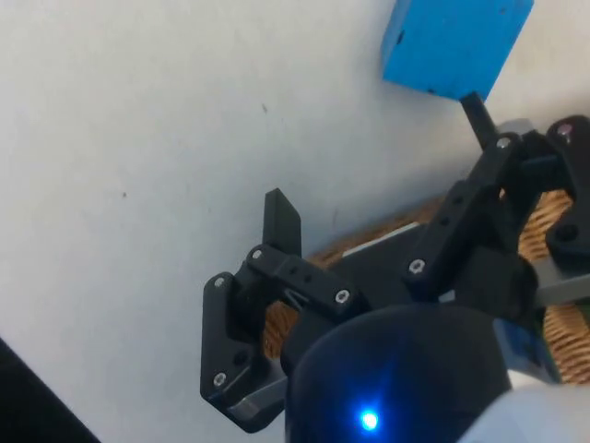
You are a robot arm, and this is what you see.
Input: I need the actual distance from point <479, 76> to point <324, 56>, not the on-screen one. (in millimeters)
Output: 87 mm
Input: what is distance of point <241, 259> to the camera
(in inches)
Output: 15.4 in
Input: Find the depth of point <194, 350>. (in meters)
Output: 0.451 m
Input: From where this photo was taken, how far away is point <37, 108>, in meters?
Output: 0.338 m
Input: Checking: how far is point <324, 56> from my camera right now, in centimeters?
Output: 30.3 cm
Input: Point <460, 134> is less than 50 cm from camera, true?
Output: Yes
